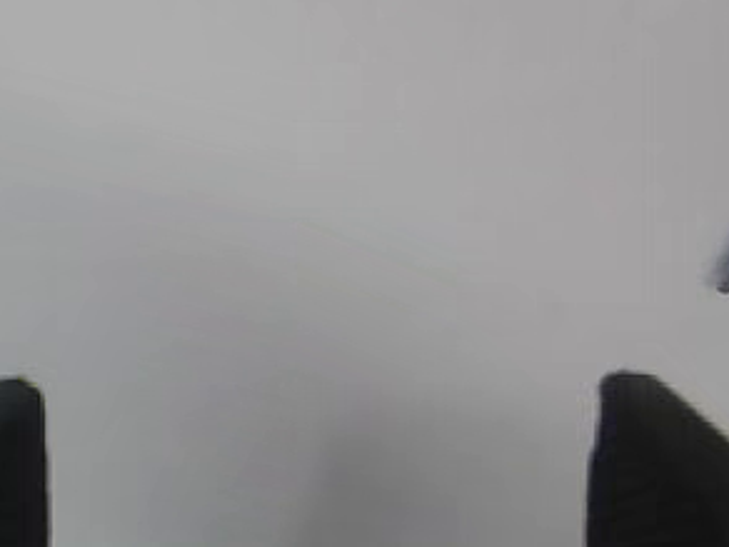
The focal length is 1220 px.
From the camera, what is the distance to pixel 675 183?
0.375 m

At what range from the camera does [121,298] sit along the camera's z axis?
36.0cm

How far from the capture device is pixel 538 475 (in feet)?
1.245

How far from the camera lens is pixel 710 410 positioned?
383 mm

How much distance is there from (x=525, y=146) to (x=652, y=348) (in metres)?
0.072

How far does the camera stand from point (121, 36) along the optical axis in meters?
0.353

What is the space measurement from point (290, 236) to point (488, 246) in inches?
2.33

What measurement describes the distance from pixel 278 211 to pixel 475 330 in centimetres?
6.9

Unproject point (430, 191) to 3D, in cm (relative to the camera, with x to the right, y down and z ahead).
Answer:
(2.0, -2.5, 36.7)

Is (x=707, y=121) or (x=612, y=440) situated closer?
(x=612, y=440)

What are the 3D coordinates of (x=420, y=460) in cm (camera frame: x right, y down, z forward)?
(1.6, 5.5, 37.5)

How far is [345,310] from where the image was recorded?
0.368 m

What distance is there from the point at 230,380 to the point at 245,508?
38 millimetres

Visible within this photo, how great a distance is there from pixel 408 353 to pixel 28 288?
113 mm

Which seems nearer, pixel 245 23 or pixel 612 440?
pixel 612 440

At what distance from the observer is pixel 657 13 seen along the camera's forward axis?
37.0 cm

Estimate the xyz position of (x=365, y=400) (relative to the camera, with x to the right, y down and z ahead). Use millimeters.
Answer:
(0, 37, 371)

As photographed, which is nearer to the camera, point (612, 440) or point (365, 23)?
point (612, 440)

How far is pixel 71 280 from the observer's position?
35.8 centimetres

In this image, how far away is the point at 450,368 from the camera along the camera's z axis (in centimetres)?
37.3

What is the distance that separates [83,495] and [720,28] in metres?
0.235
